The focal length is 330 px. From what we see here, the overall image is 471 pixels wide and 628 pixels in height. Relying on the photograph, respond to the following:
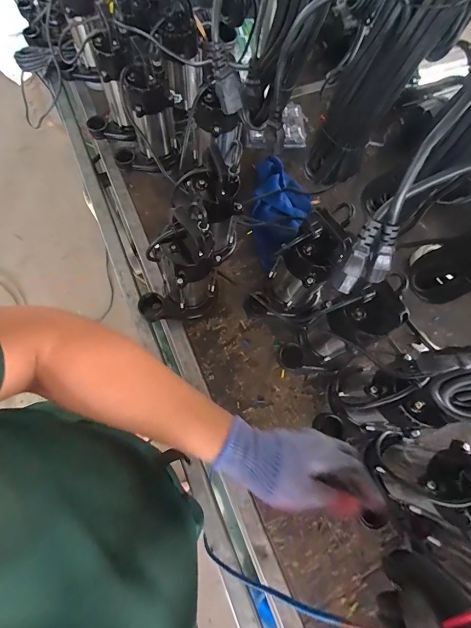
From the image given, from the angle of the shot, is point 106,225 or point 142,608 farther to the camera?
point 106,225

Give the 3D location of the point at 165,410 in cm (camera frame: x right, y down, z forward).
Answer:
(-8.0, 10.3, 38.3)

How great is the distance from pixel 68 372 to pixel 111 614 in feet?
0.61

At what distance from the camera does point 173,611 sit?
0.34m

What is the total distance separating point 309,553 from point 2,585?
0.58m

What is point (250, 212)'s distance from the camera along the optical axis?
31.71 inches

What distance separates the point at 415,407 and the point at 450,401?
120mm

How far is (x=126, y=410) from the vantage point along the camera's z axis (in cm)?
36.3

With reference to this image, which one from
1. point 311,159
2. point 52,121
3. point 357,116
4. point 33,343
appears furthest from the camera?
point 52,121

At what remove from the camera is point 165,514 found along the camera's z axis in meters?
0.40

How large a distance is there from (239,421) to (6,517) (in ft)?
0.76

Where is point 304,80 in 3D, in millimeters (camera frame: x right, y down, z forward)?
(208, -712, 927)

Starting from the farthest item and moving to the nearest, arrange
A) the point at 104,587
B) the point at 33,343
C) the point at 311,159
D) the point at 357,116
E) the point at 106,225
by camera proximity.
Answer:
1. the point at 106,225
2. the point at 311,159
3. the point at 357,116
4. the point at 33,343
5. the point at 104,587

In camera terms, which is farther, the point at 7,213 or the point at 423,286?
the point at 7,213

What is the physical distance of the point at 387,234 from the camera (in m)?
0.27

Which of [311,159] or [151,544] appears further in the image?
[311,159]

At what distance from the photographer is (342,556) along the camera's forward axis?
2.203 feet

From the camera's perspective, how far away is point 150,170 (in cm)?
77.6

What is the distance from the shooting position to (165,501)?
41.4cm

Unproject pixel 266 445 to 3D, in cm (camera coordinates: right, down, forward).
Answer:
(3.2, 13.7, 38.8)

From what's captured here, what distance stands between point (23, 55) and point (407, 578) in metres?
1.34

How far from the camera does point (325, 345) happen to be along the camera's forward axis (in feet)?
2.18

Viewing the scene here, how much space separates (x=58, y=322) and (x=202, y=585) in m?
1.23
